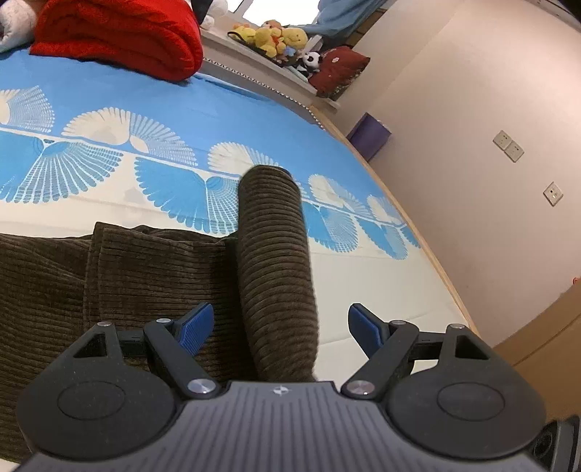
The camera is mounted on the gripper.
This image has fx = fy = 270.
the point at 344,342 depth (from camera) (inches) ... 15.8
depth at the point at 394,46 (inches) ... 51.0
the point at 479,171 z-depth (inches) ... 42.5
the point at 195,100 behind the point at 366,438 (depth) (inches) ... 25.4
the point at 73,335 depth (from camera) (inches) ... 7.0
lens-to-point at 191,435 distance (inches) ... 1.7
